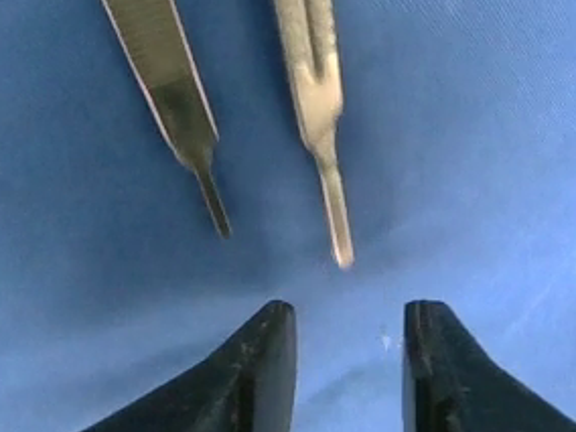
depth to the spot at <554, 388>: 23 centimetres
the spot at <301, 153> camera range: 14 centimetres
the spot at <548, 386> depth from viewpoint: 22 centimetres
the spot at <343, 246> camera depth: 16 centimetres
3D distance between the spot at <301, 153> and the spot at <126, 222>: 3 centimetres
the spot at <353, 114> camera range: 14 centimetres
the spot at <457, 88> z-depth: 15 centimetres
